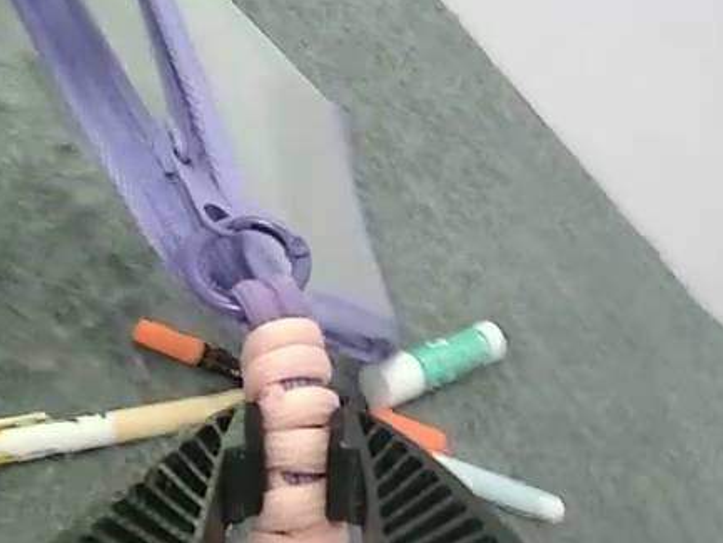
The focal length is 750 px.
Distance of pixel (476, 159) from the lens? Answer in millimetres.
476 mm.
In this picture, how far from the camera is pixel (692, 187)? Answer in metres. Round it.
0.51 m.
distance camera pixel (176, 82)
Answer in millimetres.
174 mm.
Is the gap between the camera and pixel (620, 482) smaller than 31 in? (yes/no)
Yes.
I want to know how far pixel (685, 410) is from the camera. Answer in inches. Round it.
18 in.
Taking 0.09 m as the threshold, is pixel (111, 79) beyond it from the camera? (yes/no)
Yes.
